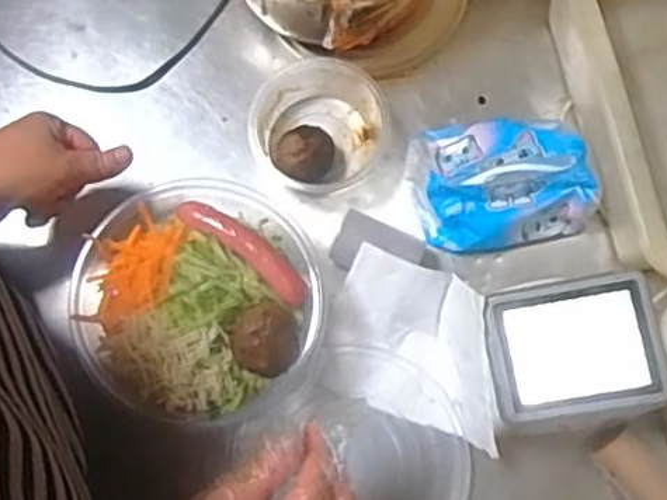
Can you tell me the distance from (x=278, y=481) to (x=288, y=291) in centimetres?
15.6

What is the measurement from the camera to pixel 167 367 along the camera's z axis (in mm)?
528

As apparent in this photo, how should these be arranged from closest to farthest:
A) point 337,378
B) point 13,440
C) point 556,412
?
point 13,440
point 556,412
point 337,378

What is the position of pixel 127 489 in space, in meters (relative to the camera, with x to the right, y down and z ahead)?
(-0.171, 0.199, 0.671)

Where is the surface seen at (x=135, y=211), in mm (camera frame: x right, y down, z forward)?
(-139, -27, 567)

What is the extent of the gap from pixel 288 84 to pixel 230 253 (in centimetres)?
16.3

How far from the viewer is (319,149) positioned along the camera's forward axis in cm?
60.9

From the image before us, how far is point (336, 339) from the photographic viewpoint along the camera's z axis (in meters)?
0.61

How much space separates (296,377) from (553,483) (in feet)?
0.66

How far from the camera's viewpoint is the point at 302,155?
1.979 feet

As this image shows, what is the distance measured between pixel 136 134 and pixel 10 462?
1.226 ft

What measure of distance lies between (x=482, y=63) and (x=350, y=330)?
0.798 ft

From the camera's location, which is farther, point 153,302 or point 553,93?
point 553,93

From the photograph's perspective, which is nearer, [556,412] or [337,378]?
[556,412]

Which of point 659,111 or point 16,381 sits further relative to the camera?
point 659,111

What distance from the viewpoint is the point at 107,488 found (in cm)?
68.2

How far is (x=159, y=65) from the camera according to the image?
664 millimetres

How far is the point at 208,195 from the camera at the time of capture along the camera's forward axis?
0.57 meters

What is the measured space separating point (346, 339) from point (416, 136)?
0.549ft

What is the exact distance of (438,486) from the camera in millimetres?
583

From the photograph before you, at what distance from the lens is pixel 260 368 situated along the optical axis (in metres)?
0.52

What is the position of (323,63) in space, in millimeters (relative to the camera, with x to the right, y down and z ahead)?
(-8, -143, 627)

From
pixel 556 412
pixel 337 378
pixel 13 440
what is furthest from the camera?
pixel 337 378
